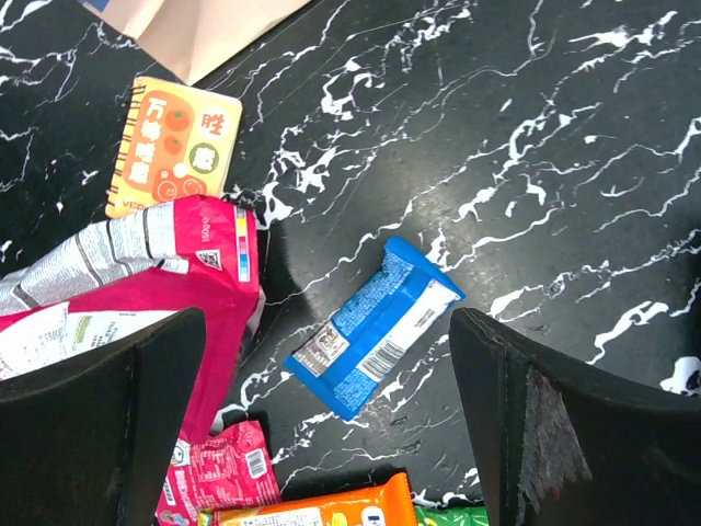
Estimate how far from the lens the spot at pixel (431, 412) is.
Its depth is about 12 inches.
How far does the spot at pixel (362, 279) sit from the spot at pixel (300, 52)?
roughly 7 inches
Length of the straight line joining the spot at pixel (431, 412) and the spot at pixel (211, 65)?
Close to 12 inches.
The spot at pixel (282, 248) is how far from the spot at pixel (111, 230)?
Best guess: 4 inches.
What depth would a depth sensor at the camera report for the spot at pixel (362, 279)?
12 inches or so.
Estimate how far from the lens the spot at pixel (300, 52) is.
That's 12 inches.
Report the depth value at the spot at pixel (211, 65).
I'd say 12 inches.
